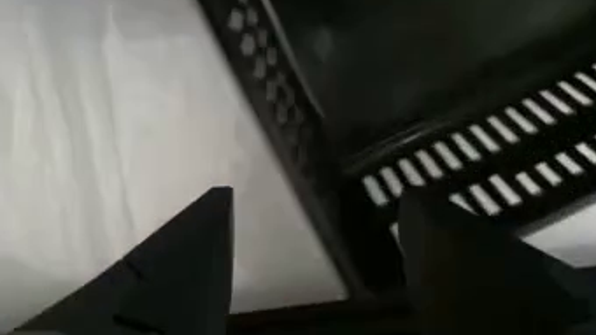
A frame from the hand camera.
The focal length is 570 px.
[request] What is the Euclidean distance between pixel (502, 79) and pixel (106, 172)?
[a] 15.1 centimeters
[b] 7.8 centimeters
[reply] a
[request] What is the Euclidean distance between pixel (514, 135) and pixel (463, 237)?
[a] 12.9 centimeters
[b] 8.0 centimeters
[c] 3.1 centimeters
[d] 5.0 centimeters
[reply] a
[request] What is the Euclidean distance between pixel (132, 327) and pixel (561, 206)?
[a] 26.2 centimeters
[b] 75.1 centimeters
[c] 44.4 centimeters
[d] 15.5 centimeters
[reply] d
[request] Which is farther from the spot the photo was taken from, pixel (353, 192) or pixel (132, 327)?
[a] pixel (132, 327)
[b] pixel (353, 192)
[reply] b
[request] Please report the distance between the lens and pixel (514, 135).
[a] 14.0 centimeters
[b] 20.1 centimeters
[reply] b
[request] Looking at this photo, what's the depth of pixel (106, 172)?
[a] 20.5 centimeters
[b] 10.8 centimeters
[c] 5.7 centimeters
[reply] a
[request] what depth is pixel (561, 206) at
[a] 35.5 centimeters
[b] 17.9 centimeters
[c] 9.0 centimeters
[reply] b
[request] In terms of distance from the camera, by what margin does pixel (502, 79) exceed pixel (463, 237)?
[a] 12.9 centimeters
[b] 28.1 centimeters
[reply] a
